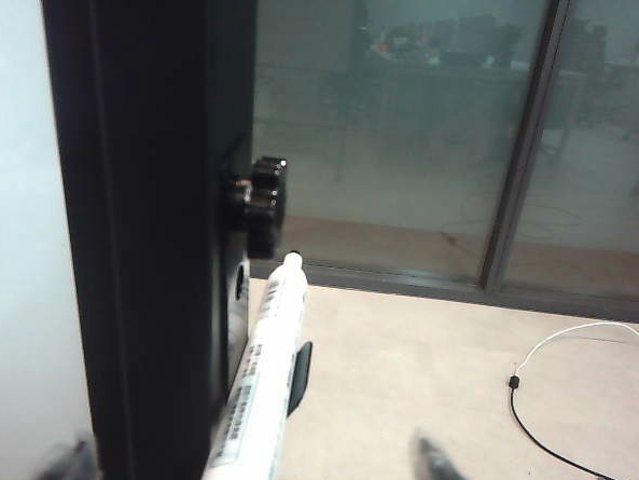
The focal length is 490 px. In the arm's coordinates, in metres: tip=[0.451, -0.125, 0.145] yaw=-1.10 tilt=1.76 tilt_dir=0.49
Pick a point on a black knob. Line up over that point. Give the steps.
Black knob: at (257, 205)
Going straight down, the gripper lands at: (253, 460)
Offset right in the image: about -0.005 m
Offset up in the image: about 0.017 m
Image right, in the arm's axes = (cos(yaw), sin(yaw)) = (cos(-1.10), sin(-1.10)) = (0.454, -0.891)
Image up, in the arm's axes = (-sin(yaw), cos(yaw)) = (0.891, 0.454)
Move = offset right * image right + offset up * image up = -0.005 * (0.454, -0.891) + 0.017 * (0.891, 0.454) = (0.013, 0.012) m
Target = tip + move = (0.451, -0.125) + (0.013, 0.012) = (0.464, -0.113) m
Distance to move = sqrt(0.013^2 + 0.012^2) = 0.018 m
Lined up before the move (within 0.02 m)? 0.018 < 0.02, so yes
